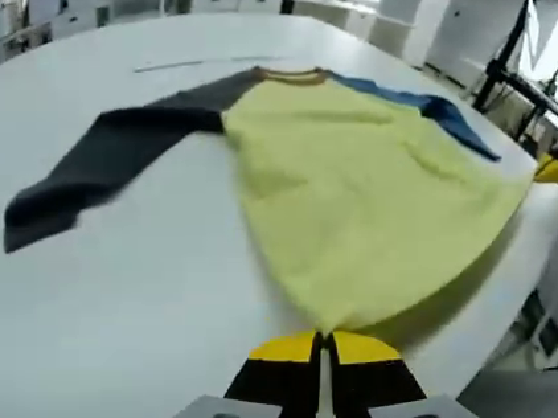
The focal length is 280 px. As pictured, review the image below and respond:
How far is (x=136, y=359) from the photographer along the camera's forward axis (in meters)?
0.135

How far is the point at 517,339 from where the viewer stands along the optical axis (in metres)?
0.717

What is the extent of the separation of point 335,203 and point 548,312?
2.849 ft

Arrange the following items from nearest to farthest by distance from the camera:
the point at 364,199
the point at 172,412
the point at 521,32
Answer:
the point at 172,412
the point at 364,199
the point at 521,32

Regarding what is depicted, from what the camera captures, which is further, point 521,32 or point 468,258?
point 521,32

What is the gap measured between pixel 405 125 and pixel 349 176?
18.3 centimetres

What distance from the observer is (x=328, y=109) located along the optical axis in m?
0.354

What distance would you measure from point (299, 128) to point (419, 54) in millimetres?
4616

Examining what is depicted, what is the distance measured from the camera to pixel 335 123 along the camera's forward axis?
340 mm

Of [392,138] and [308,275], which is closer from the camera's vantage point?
[308,275]

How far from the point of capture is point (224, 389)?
13.3 cm

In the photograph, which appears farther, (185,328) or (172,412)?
(185,328)

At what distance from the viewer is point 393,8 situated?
3.292 metres

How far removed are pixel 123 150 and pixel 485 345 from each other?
14.85 inches

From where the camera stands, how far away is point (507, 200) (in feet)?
0.832

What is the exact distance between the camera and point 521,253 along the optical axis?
0.773 feet

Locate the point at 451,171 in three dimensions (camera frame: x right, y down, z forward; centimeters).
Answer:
(21.2, -4.8, 29.9)

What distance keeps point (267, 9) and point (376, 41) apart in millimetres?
2513

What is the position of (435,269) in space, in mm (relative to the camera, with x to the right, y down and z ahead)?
(112, 44, 176)

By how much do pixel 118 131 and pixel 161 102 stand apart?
0.082 meters

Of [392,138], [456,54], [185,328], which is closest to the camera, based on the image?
[185,328]

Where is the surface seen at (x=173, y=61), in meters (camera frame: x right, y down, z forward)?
(-0.200, -0.263, 0.435)

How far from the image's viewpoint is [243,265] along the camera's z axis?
0.630 ft
